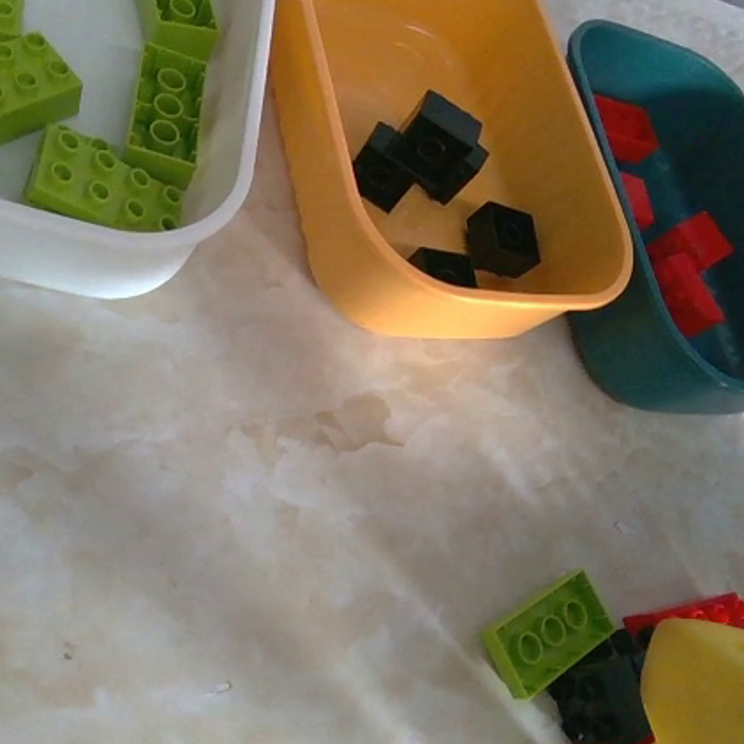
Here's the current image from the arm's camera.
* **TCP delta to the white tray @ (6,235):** left 0.099 m, up 0.019 m and forward 0.165 m
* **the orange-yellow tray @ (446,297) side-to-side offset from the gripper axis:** right 0.060 m
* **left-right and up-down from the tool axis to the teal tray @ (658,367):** right 0.182 m and down 0.067 m
